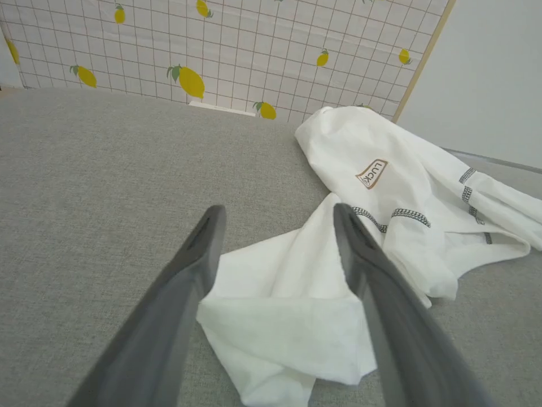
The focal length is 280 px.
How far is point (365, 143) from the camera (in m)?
0.302
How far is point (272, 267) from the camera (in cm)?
19.8
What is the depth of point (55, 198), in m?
0.224
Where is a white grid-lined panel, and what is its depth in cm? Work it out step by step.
Location: (224, 45)
Opposite edges: (20, 61), (420, 61)
Apparent size = 420 − 20 = 400 px
Actual size ≈ 123.0 cm
Depth = focal length × actual size ÷ apparent size = 280 × 123.0 ÷ 400 = 86.1 cm
